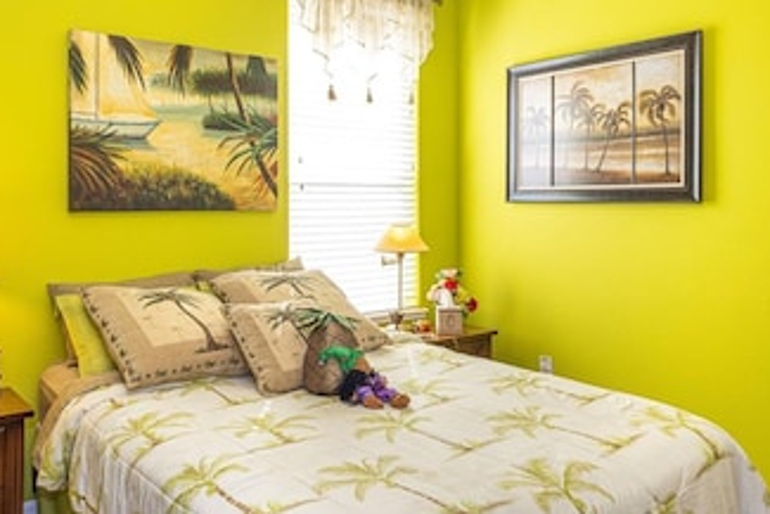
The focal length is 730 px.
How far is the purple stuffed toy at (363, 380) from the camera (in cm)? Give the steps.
Opposite edges: (330, 345), (394, 408)
Physical size ≈ 29.4 cm
Size in the image = √((394 - 330)² + (408 - 345)²) = 90 px
Distance from the camera = focal length · physical size / size in the image = 730 · 29.4 / 90 = 238.5 cm
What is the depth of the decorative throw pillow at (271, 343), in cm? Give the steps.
Opposite edges: (266, 302), (266, 394)
Physical size ≈ 32.2 cm
Size in the image = 394 - 302 = 92 px
Distance from the camera = focal length · physical size / size in the image = 730 · 32.2 / 92 = 255.5 cm
